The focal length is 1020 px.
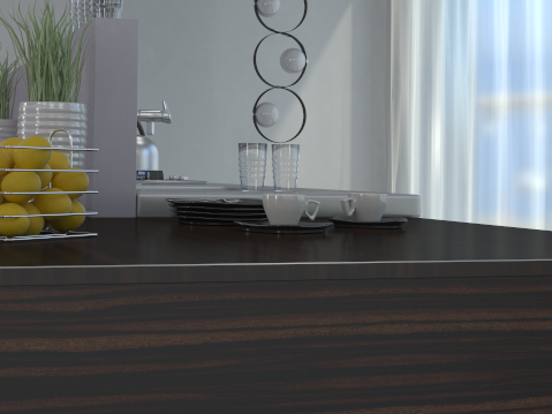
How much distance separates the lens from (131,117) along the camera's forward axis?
2273mm

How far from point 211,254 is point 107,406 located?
0.86 feet

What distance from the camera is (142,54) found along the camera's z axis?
6.63 m

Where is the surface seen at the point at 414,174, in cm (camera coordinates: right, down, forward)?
(89, -21, 673)

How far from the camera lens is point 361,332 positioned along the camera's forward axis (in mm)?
1289

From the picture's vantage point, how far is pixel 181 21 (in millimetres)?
6718

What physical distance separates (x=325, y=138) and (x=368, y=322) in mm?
5893

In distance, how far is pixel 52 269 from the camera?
3.72 ft

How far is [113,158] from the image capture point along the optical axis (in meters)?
2.26

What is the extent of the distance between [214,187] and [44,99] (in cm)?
136

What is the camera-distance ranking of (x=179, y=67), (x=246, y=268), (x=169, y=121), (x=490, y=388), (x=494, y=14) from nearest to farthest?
(x=246, y=268)
(x=490, y=388)
(x=169, y=121)
(x=494, y=14)
(x=179, y=67)

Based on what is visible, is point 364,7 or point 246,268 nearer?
point 246,268

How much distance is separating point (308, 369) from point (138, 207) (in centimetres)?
110

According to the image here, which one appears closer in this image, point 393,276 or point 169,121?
point 393,276

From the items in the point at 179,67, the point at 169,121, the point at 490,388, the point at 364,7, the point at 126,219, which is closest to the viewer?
the point at 490,388

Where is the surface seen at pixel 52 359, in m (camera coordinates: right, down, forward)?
(-0.25, 0.17, 1.14)

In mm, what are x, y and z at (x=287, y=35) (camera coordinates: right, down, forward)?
(72, -1064, 6313)

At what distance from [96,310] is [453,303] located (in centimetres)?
46

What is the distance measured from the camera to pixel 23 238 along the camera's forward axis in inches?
58.9

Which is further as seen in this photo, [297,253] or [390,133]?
[390,133]

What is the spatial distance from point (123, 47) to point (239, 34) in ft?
15.4

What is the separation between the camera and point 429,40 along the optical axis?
21.7ft

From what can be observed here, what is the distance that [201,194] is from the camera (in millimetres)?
2346
